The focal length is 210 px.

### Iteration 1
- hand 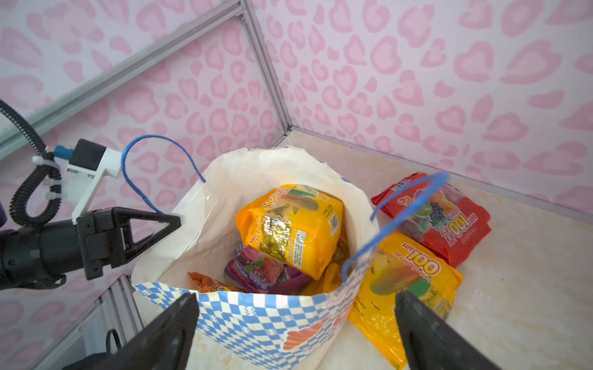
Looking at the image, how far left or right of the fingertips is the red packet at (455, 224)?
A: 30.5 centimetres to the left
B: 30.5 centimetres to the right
B
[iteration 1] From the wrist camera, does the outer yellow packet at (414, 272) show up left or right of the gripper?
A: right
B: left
A

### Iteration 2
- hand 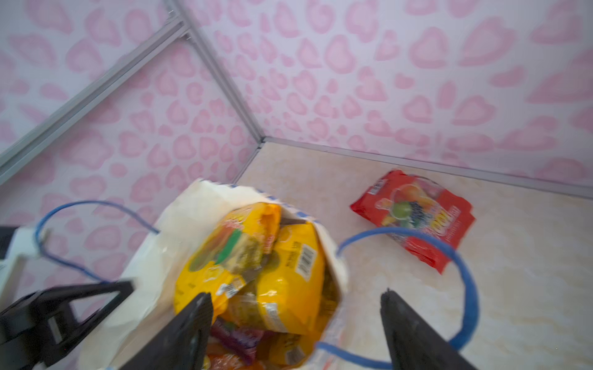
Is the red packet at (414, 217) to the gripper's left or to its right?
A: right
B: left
A
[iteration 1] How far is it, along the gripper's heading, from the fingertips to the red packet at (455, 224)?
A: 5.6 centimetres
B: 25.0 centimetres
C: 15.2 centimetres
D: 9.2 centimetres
B
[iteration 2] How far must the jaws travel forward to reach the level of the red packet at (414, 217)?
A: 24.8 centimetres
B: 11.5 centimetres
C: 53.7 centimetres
A
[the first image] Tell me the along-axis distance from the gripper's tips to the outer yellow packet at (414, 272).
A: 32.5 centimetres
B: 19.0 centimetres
B
